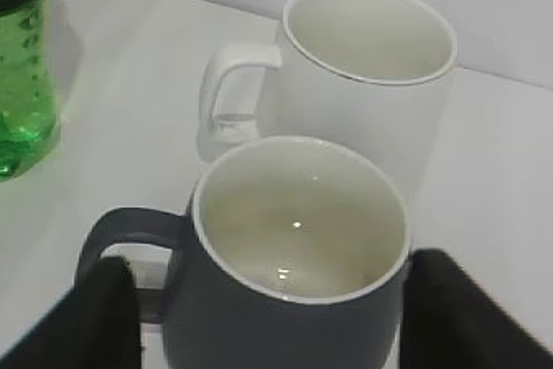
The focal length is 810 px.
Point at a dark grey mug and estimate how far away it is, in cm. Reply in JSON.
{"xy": [288, 244], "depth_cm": 31.8}
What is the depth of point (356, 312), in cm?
24.9
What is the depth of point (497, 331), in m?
0.093
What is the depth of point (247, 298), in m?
0.244
